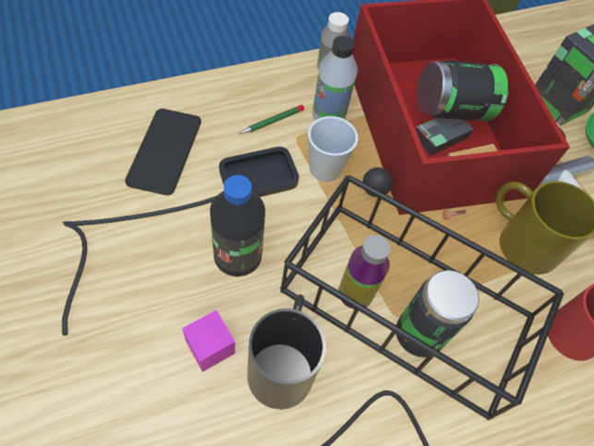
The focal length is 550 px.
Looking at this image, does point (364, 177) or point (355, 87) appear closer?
point (364, 177)

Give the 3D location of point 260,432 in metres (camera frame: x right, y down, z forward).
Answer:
(-0.041, 0.235, 0.613)

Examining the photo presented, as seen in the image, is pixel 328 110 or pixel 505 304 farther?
pixel 328 110

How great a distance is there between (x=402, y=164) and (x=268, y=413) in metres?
0.364

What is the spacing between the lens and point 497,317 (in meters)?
0.713

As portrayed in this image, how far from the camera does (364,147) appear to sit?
83.7 centimetres

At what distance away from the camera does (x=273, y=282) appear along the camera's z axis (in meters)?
0.709

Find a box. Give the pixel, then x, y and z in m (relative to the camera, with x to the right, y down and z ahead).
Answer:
(581, 72), at (0.422, -0.224, 0.824)

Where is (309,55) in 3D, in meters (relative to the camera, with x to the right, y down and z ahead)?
(0.021, -0.285, 0.931)

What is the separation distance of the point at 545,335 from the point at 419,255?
0.614 ft

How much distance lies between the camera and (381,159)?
0.818 m

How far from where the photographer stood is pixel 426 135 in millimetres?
826

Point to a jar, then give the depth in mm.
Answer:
(438, 310), 570 mm

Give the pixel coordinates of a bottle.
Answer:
(238,228)

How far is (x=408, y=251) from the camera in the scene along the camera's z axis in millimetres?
750

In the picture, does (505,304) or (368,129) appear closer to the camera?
(505,304)

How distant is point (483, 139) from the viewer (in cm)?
86.2

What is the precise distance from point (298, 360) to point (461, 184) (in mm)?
318

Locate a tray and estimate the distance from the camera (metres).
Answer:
[263, 170], 0.795 metres

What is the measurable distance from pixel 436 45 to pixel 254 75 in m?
0.308

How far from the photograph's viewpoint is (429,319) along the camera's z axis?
0.585 meters
